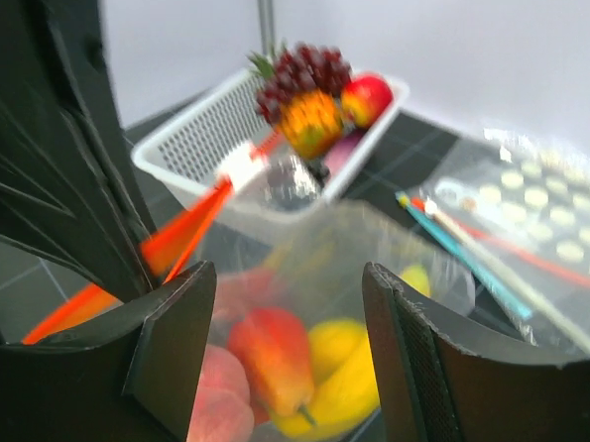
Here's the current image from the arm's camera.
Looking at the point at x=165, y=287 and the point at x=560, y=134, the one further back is the point at x=560, y=134.
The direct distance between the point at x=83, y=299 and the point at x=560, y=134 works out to 66.4 cm.
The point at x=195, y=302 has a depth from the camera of 11.8 cm.
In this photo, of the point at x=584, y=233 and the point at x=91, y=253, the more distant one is the point at x=584, y=233.
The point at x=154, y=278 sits 13.2 cm from the camera.
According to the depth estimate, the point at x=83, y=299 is 14.9 cm from the camera.
